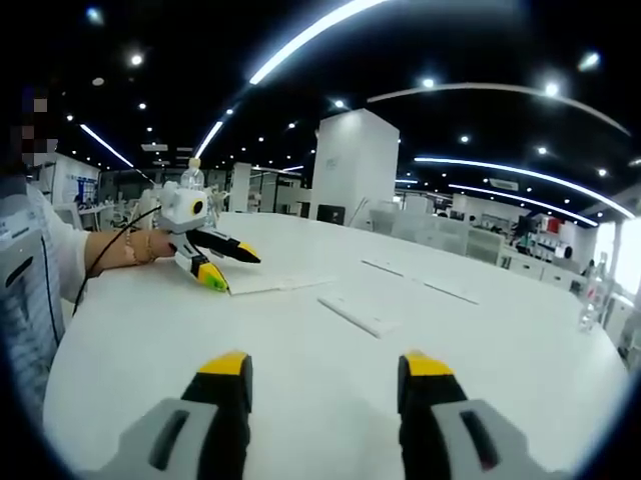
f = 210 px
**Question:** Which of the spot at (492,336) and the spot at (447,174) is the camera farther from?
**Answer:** spot at (447,174)

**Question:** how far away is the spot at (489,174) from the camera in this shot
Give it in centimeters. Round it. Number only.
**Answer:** 388

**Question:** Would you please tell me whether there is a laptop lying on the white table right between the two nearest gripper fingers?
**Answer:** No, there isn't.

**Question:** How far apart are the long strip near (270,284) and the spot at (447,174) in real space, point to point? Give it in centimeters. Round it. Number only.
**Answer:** 599

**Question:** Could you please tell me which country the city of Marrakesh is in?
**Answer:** Marrakesh is in Morocco.

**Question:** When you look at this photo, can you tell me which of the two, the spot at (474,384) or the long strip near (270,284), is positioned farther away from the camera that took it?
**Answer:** long strip near (270,284)

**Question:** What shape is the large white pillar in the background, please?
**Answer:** The pillar is a rectangular block with flat sides.

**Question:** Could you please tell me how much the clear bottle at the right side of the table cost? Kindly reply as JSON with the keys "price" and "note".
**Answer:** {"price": null, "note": "The price of the bottle can't be told from the photo."}

